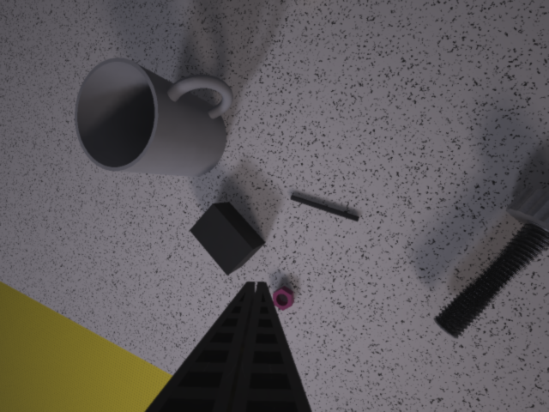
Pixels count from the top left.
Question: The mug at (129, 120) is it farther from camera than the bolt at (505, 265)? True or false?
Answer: true

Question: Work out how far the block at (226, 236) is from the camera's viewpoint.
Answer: 25.7 centimetres

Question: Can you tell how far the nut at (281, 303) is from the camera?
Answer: 27.3 centimetres

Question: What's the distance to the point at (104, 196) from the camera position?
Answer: 35.1 centimetres

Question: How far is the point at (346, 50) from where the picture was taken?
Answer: 24.3 centimetres

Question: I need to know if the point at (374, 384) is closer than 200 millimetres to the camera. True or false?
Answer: false

